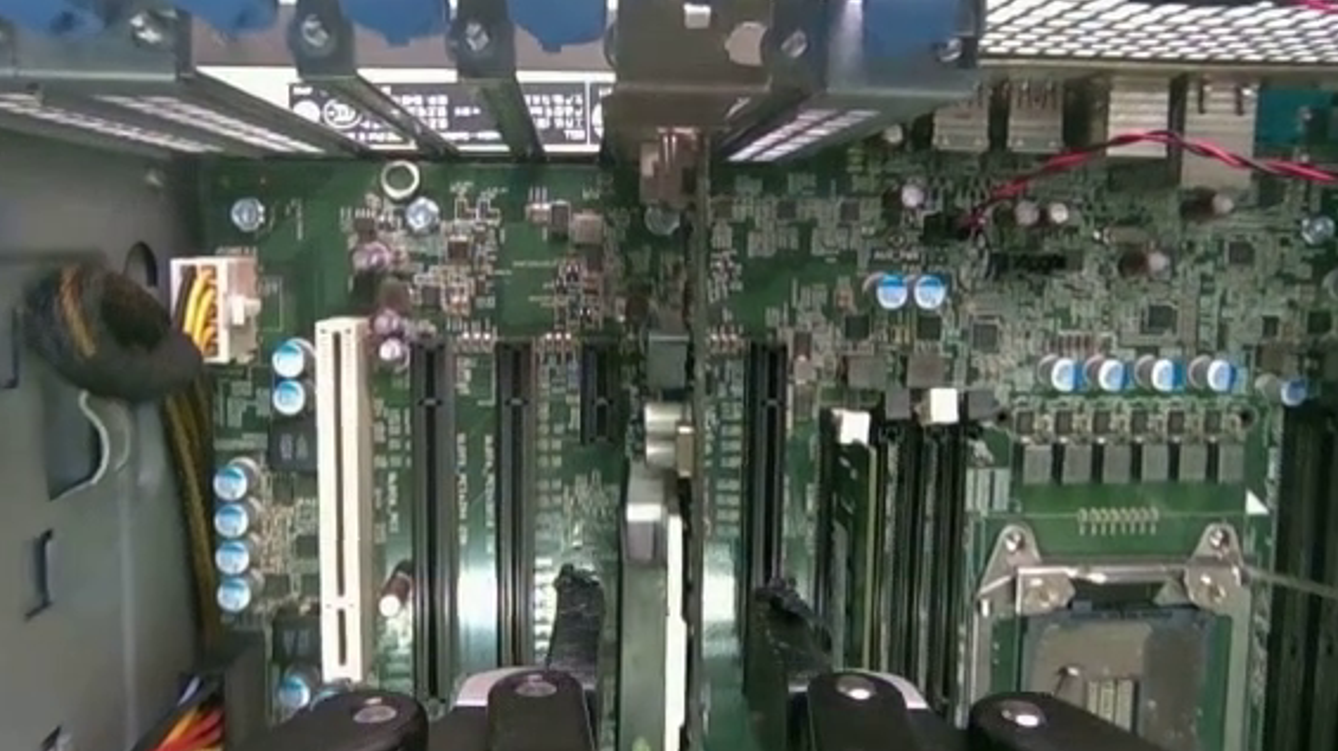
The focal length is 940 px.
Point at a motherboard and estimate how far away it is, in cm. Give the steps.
Pixel: (965, 377)
Edges: (222, 545), (1321, 421)
Apparent span = sqrt((1321 - 222)**2 + (545 - 421)**2) = 1106 px
Real span ~ 28.1 cm
Distance from the camera = focal length * real span / apparent span = 940 * 28.1 / 1106 = 23.9 cm
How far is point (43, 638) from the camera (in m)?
0.172
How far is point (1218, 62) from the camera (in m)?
0.197
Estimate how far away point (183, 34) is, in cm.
11.6
